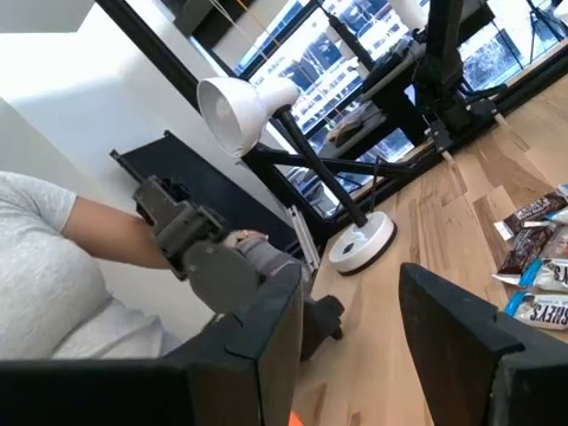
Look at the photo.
how far sideways is the dark brown foil-wrapped candy bar near 533,237 from the tool tip
I need it in centimeters.
=> About 19.2 centimeters to the right, I think.
Ignoring left-right and up-down, how far ahead of the fingers along the approach axis is the dark brown foil-wrapped candy bar near 533,237? I need it in centimeters.
=> Close to 24.2 centimeters.
